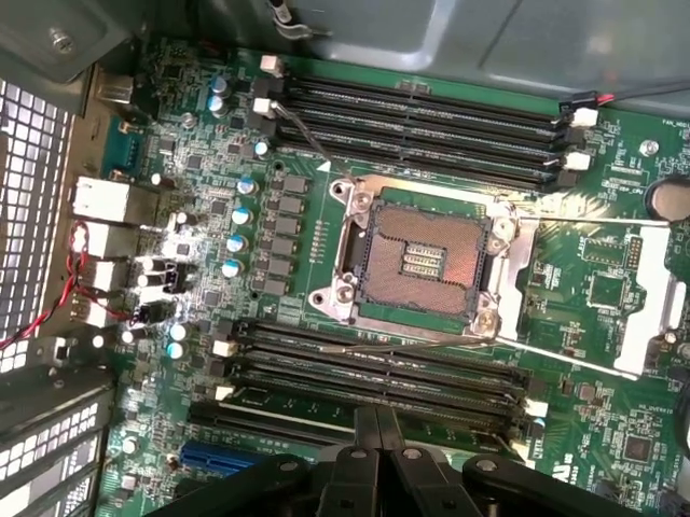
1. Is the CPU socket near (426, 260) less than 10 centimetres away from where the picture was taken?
nope
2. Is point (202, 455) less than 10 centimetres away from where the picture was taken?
nope
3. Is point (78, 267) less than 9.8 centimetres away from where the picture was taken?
nope
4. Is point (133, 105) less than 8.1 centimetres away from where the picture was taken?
nope
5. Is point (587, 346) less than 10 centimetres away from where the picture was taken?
nope
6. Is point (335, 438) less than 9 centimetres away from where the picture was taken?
nope
